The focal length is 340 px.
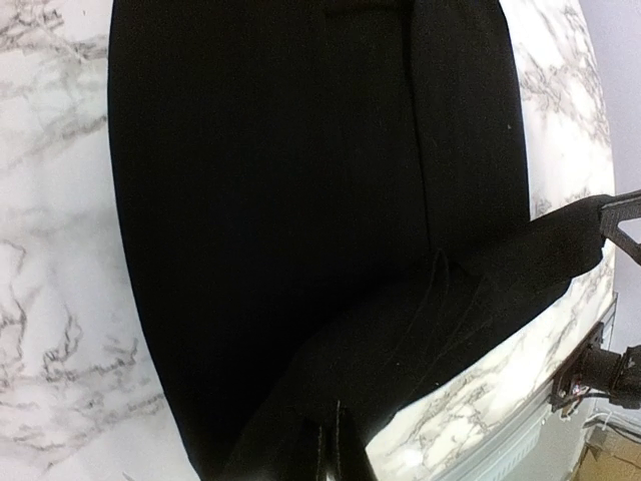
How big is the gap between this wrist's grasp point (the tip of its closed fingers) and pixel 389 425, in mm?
140

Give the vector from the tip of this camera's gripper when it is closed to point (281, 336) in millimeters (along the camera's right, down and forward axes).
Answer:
(-23, -10, 67)

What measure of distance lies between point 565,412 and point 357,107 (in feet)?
1.83

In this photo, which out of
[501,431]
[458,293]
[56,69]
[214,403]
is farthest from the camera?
[501,431]

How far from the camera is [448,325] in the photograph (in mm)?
164

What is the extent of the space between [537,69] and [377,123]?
0.800 feet

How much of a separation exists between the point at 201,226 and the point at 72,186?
61mm

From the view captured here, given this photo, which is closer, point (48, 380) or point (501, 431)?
point (48, 380)

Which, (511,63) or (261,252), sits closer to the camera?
(261,252)

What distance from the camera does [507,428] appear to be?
299 mm

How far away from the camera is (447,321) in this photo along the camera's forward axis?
0.16 m

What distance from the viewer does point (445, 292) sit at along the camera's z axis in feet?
0.55

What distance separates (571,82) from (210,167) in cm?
44.1

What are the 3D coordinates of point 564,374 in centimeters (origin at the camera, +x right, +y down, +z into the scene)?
(31.7, 16.9, 35.3)

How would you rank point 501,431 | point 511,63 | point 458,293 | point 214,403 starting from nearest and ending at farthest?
point 214,403, point 458,293, point 511,63, point 501,431

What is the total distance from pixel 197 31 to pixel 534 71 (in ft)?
1.03

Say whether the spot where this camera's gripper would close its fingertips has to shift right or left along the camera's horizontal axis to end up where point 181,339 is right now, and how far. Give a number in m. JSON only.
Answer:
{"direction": "left", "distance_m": 0.066}

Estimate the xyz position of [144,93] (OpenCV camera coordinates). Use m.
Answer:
(-0.077, -0.065, 0.119)

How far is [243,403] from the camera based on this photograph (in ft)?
0.50

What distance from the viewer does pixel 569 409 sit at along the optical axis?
1.363 ft

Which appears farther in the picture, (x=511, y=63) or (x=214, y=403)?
(x=511, y=63)

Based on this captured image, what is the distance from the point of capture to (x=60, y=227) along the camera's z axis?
11.1 cm

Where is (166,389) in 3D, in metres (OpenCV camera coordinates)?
(-0.075, 0.067, 0.137)

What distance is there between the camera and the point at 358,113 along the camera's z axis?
0.17m

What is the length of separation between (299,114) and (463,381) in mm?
228

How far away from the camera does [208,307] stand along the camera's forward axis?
0.468 ft

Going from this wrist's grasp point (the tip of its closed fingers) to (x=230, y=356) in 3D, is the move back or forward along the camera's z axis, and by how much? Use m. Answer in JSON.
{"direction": "forward", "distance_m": 0.056}
